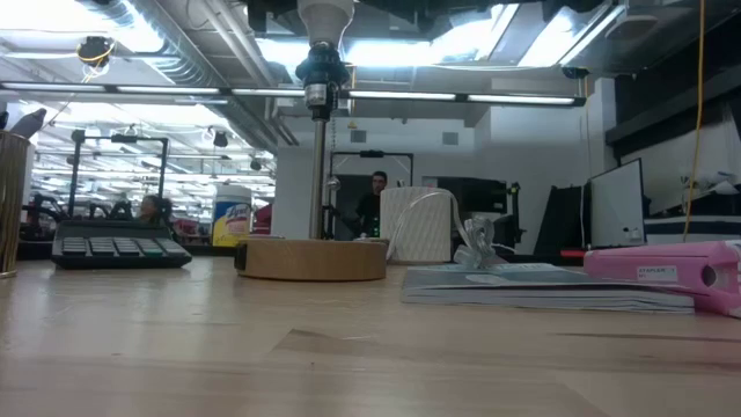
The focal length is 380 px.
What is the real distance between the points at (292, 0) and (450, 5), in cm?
16.9
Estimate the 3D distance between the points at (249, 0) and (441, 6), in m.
0.214
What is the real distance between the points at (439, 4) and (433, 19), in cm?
4.1
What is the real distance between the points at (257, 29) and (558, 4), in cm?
33.2
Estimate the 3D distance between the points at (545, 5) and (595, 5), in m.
0.064
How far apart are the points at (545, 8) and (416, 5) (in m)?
0.136
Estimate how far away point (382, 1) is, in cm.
41.5
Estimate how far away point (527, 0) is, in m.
0.388
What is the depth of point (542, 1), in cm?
39.3
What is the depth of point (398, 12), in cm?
41.9
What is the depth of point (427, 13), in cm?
47.7
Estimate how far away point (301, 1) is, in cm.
41.0
